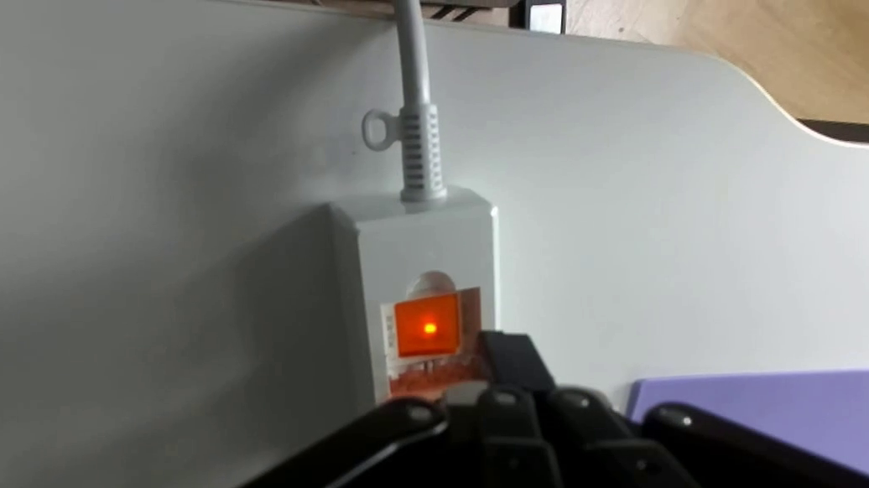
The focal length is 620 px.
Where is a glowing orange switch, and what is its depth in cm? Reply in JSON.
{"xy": [428, 315], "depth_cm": 20.3}
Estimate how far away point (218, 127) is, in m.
0.203
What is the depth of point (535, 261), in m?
0.249
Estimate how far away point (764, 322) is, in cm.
29.2
